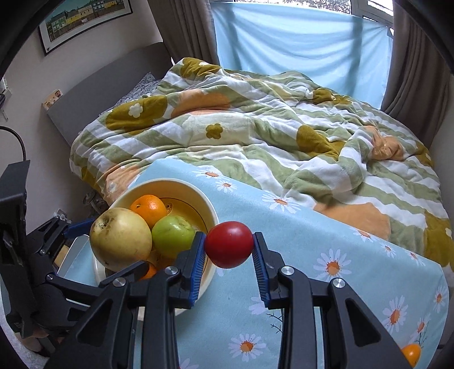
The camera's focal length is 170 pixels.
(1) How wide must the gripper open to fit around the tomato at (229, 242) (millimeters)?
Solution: 31 mm
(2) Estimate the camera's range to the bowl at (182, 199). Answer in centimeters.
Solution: 25.0 cm
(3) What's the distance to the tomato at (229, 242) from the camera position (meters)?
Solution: 0.101 m
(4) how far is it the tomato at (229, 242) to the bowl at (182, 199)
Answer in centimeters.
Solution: 16.4 cm
